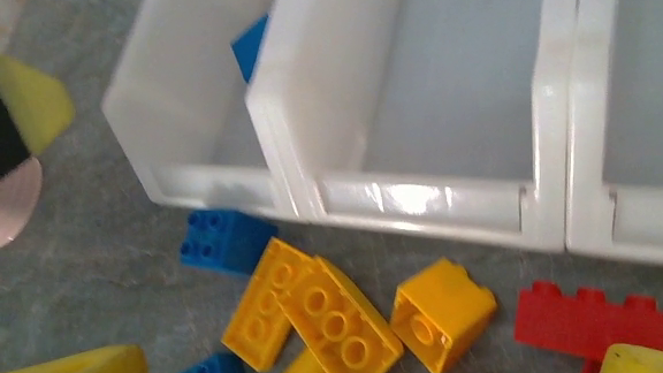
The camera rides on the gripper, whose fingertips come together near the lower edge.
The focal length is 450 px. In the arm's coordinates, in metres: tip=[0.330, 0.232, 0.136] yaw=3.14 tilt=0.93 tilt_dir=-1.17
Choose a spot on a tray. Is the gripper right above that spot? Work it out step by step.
Tray: at (344, 197)
Going straight down, the gripper lands at: (503, 370)
Offset right in the image ~ -0.056 m
Offset up in the image ~ 0.076 m
Image right, in the arm's axes = (cos(yaw), sin(yaw)) = (cos(3.14), sin(3.14)) = (-1.000, 0.002)
Image up, in the arm's axes = (-sin(yaw), cos(yaw)) = (-0.002, -1.000)
Move = offset right * image right + offset up * image up = -0.056 * (-1.000, 0.002) + 0.076 * (-0.002, -1.000) = (0.056, -0.076) m
Target = tip + move = (0.330, 0.232) + (0.056, -0.076) = (0.386, 0.156) m
Length of the move = sqrt(0.056**2 + (-0.076)**2) = 0.094 m
Lined up (within 0.02 m)? 0.094 >= 0.02, so no
